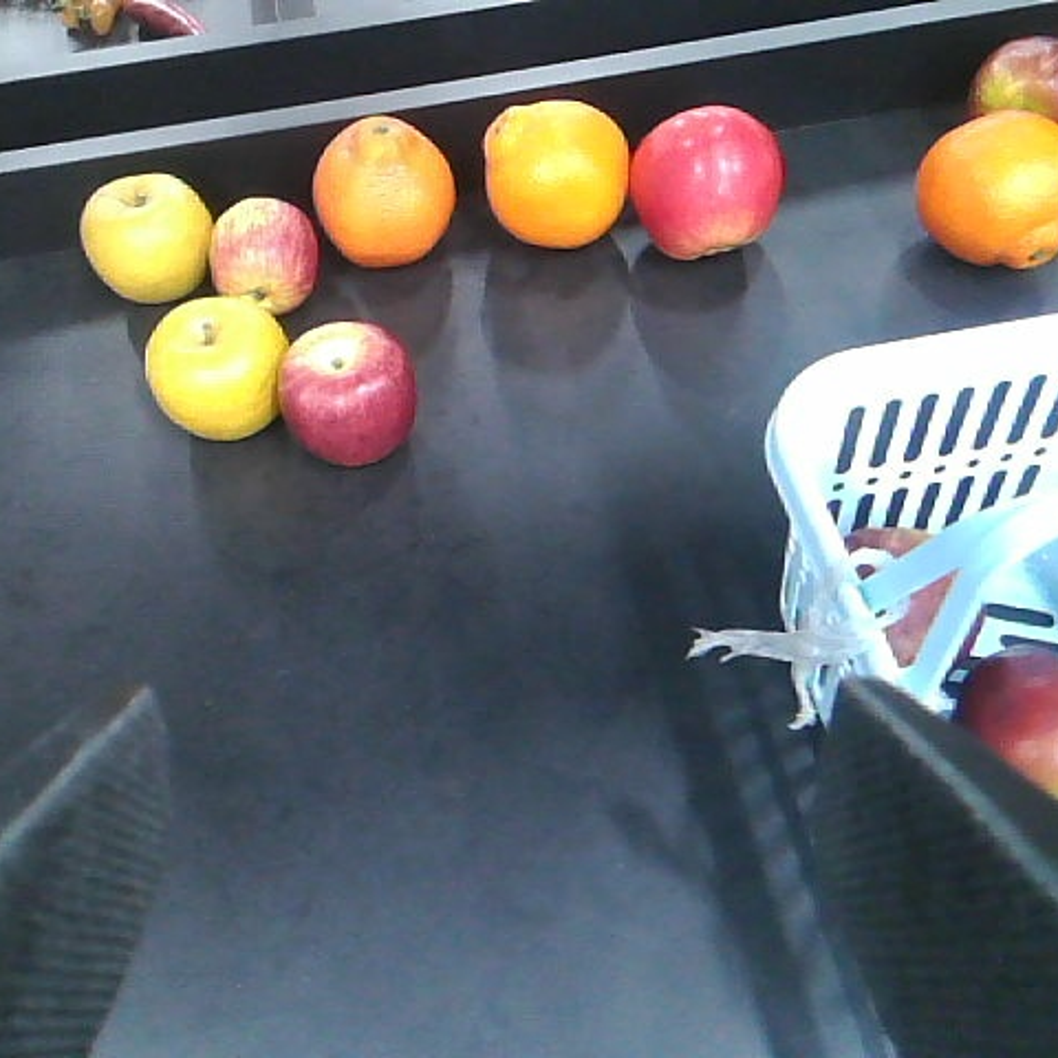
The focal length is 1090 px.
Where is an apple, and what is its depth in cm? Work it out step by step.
Pixel: (710, 166)
Opposite edges: (635, 204), (783, 154)
Apparent span = √((783 − 635)² + (204 − 154)²) = 156 px
Physical span ≈ 9.3 cm
Depth = focal length × physical span / apparent span = 1090 × 9.3 / 156 = 65.0 cm
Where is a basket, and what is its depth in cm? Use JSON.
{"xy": [1039, 435], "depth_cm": 50.8}
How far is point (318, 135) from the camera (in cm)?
73.1
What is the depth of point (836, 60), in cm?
76.3
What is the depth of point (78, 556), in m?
0.603
